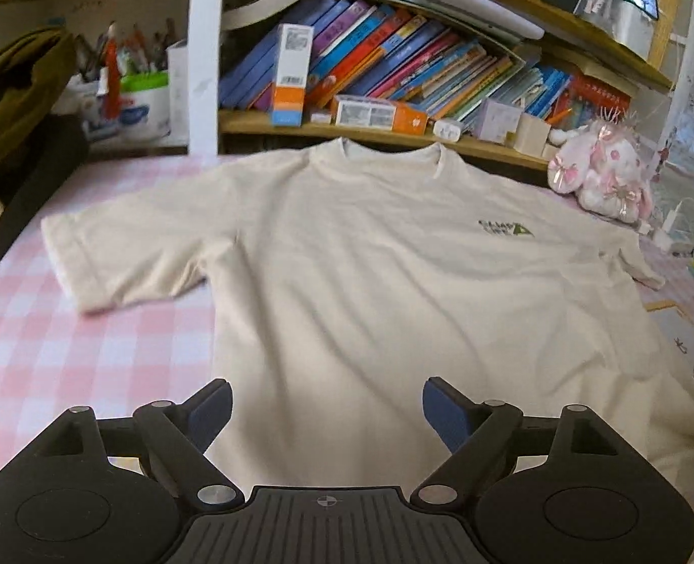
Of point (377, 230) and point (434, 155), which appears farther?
point (434, 155)

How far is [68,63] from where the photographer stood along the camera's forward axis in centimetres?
26.6

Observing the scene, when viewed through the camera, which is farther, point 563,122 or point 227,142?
point 563,122

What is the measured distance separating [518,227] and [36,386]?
50.3cm

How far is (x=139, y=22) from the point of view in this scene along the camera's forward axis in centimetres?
48.4

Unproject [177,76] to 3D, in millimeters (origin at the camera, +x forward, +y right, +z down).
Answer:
(438, -238, -296)

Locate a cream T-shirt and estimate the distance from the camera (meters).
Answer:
(353,273), 0.303 meters

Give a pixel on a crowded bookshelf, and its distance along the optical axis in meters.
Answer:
(378,134), 0.515 meters

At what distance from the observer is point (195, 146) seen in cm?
45.1

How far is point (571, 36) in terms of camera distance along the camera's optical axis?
1.667 ft

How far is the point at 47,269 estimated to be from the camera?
0.816ft

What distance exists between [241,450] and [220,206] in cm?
25.9

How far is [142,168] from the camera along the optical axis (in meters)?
0.413

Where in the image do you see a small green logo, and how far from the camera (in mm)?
(503, 228), 422 mm

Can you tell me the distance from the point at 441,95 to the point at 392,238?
35.7 cm

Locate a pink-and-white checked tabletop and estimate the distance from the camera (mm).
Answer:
(25,348), 187 mm

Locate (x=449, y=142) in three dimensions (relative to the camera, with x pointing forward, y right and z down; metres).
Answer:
(0.550, 0.162, -0.220)

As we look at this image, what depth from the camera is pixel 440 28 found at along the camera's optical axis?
1.575ft

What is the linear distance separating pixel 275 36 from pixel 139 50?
0.262 meters

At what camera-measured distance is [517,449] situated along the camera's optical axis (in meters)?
0.082

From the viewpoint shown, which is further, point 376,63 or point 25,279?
point 376,63
